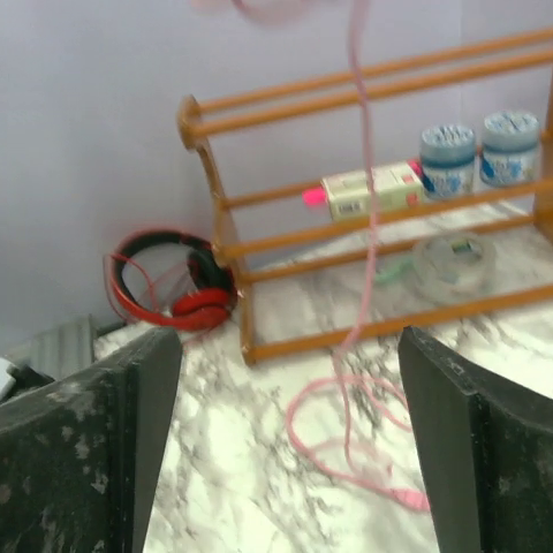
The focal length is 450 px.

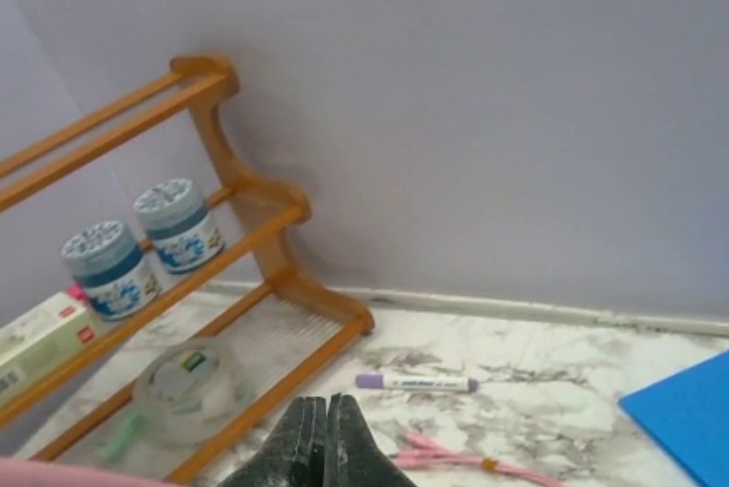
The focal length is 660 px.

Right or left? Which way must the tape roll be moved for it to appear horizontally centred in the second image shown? Right
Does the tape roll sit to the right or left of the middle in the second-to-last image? Right
